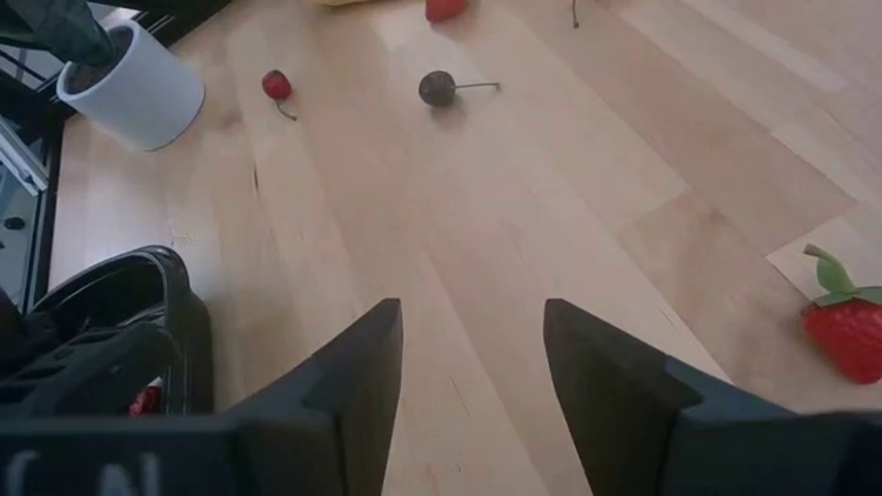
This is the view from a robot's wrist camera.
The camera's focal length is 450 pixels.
From the camera's view, to catch the small red fruit seen at (x=277, y=84) before it topples sideways into the strawberry seen at (x=848, y=327), put the support on its left or right side?
Right.

If you pan a magnifier downward starting at the photo's top edge, which of the strawberry seen at (x=848, y=327) or the small red fruit seen at (x=277, y=84) does it pass over first?
The small red fruit.

Would an arrow drawn from the gripper pointing away from the strawberry seen at (x=848, y=327) aim to the right or left?
Left.

Would a rule saying the gripper must be to the right of the small red fruit seen at (x=277, y=84), in the camera's view, be satisfied?
Yes.

